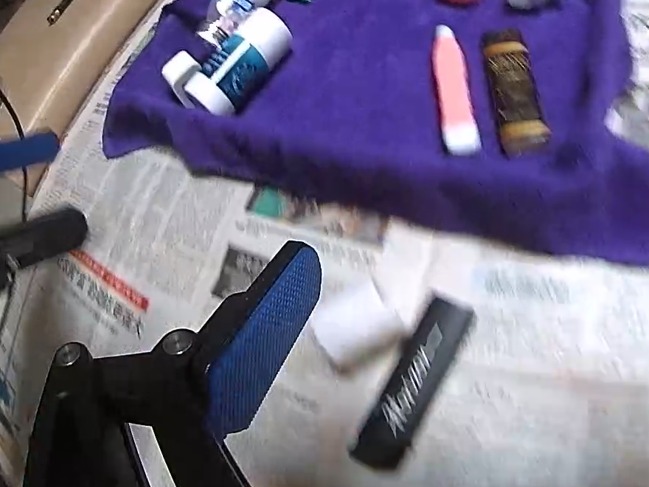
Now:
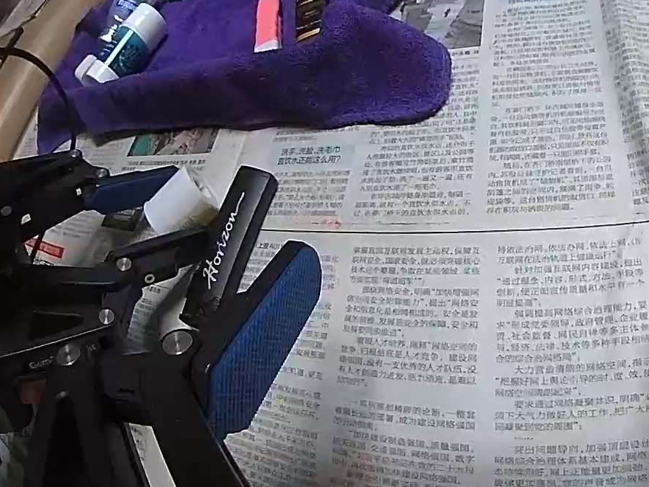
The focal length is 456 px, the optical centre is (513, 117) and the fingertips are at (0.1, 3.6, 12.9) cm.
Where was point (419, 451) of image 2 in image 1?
out of view
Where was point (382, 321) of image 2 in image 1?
[620, 476]
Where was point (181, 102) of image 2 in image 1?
[345, 182]
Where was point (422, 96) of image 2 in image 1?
out of view
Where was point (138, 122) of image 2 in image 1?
[262, 173]
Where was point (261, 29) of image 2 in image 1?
[447, 100]
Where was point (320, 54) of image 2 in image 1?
[575, 193]
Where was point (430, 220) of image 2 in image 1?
out of view
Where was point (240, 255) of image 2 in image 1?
[433, 389]
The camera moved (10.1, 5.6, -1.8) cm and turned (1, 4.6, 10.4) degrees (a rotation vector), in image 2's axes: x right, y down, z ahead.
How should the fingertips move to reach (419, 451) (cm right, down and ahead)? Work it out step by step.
In image 1: out of view, so can't triangulate
Estimated depth ≈ 11.7 cm
Right of the camera ≈ -3.1 cm
Down from the camera ≈ 10.9 cm
From the fingertips = (right, down, depth) - fingertips = (-3.1, 10.9, 11.7) - (0.1, 3.6, 12.9) = (-3.2, 7.3, -1.2) cm
Is that point where the fingertips would close? no
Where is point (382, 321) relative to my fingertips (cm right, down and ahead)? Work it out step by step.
In image 1: (620, 476)
Lens distortion: too large to triangulate
Estimated depth ≈ 14.8 cm
Right of the camera ≈ -4.7 cm
Down from the camera ≈ 7.4 cm
From the fingertips = (right, down, depth) - fingertips = (-4.7, 7.4, 14.8) - (0.1, 3.6, 12.9) = (-4.8, 3.8, 1.9) cm
Is that point where the fingertips would close? no
